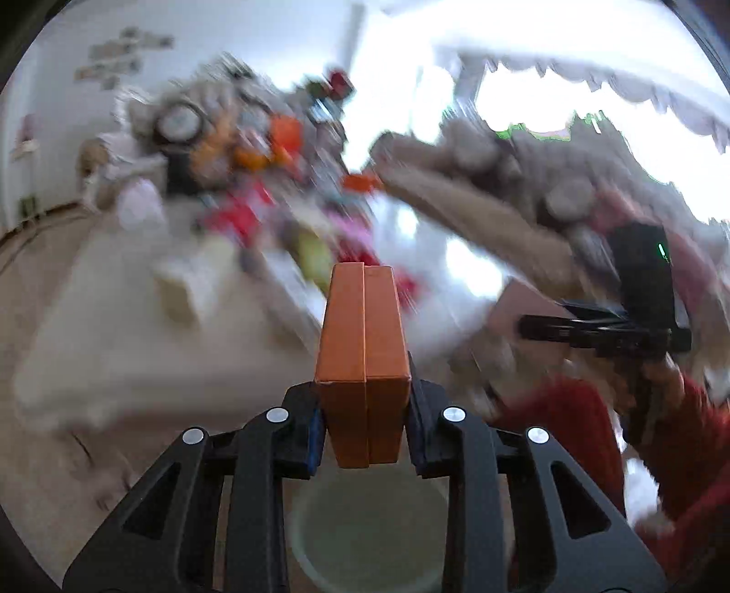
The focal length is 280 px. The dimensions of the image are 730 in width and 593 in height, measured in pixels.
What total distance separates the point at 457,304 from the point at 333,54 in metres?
3.23

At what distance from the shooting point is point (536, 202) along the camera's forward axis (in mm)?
1164

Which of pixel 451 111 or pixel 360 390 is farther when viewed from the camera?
pixel 451 111

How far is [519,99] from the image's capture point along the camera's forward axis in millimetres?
2166

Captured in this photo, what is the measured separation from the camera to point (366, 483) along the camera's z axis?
1.358 ft

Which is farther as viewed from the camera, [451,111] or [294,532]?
[451,111]

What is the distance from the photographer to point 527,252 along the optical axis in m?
0.82

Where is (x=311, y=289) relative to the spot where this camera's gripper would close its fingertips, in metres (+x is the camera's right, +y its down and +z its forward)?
(-0.047, -0.041, 0.116)

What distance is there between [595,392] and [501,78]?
3.60m

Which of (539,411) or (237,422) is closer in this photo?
(237,422)

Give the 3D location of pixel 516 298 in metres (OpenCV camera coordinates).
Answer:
(0.117, 0.002, 0.193)

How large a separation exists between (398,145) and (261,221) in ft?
4.77

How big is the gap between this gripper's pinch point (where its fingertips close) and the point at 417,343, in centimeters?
16.5

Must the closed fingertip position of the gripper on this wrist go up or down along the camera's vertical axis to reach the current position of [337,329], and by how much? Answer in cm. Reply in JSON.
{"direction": "up", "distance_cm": 2.4}

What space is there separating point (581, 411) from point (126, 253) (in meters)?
0.72

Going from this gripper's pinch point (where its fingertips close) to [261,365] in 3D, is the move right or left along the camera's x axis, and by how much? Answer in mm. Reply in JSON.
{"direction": "left", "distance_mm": 85}

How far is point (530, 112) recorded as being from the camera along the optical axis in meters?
2.09

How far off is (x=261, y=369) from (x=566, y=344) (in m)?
0.24

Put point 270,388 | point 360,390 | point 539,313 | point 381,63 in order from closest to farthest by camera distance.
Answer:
point 360,390 → point 539,313 → point 270,388 → point 381,63

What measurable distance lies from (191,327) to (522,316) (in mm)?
293

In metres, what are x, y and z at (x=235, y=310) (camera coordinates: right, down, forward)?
(-0.133, 0.015, 0.269)

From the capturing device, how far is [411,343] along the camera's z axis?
0.28m

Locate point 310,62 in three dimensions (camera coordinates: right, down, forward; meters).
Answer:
(-0.563, -2.454, 2.156)

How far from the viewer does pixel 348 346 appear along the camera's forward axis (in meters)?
0.09

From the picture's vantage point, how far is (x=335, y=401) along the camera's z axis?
0.08 m

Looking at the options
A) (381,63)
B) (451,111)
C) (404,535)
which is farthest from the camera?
(381,63)

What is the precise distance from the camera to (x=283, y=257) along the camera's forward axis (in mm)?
317
